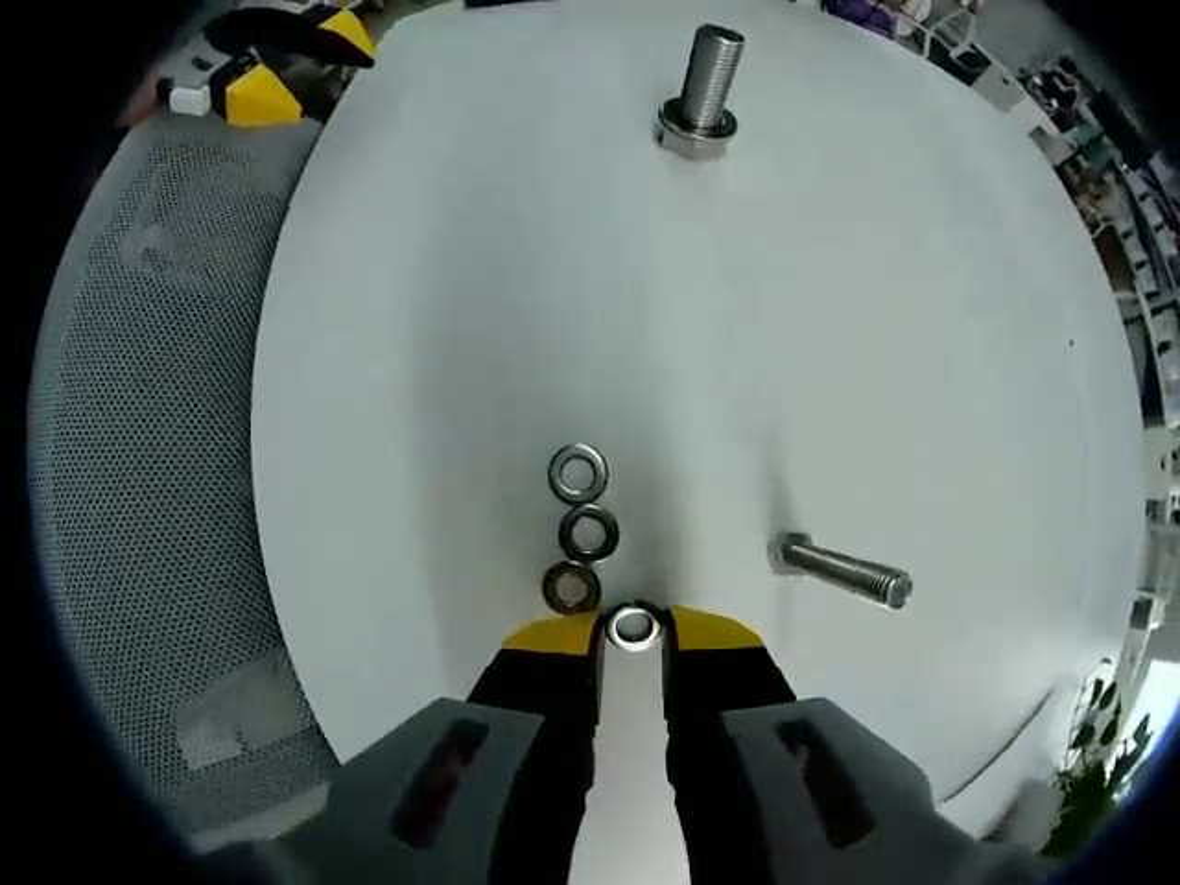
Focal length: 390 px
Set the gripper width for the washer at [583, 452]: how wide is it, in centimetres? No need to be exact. 2 centimetres
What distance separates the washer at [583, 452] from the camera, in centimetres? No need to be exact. 13 centimetres
